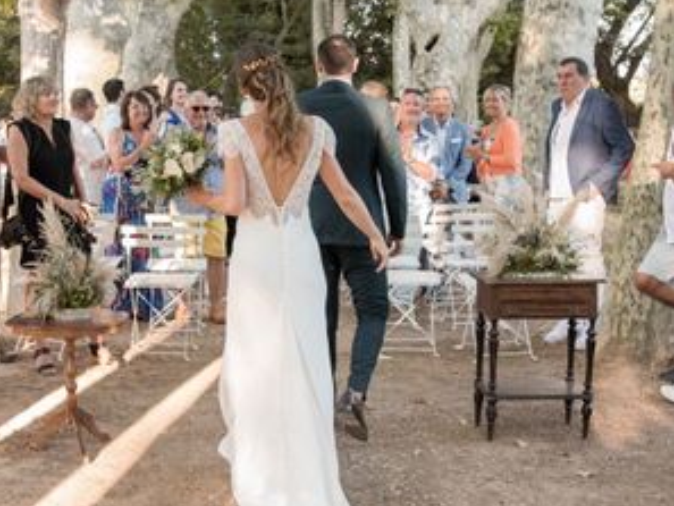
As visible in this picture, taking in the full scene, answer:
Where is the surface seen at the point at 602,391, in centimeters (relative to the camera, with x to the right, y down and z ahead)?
(180, 94, 746)

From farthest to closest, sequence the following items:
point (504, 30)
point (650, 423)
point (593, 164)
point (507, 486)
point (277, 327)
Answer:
point (504, 30) > point (593, 164) > point (650, 423) > point (507, 486) > point (277, 327)

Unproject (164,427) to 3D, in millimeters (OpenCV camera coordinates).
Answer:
(-1059, 1067, 6425)

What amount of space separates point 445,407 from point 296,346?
2.64m

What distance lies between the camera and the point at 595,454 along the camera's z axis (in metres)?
6.21

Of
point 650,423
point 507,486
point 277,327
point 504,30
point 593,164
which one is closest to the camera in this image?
point 277,327

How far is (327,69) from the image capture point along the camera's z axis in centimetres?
598

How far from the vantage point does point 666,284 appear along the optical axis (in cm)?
766

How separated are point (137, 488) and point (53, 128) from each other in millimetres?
2947

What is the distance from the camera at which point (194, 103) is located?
9.38 m

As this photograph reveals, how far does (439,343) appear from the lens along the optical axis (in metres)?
9.20

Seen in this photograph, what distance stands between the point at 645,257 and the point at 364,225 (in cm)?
328

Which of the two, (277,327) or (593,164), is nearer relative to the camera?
(277,327)

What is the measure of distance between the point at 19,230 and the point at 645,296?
4.59m

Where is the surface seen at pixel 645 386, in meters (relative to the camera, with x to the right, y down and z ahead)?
(2.13, 0.92, 7.61)

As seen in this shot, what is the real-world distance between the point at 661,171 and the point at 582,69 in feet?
5.93

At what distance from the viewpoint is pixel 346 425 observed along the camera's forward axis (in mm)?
6384

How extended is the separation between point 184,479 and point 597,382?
3426 millimetres

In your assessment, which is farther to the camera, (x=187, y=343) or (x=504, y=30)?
(x=504, y=30)

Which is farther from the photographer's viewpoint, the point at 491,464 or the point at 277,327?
the point at 491,464

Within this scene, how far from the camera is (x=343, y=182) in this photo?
16.5ft

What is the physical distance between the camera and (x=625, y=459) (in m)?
6.14

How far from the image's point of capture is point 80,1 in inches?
635
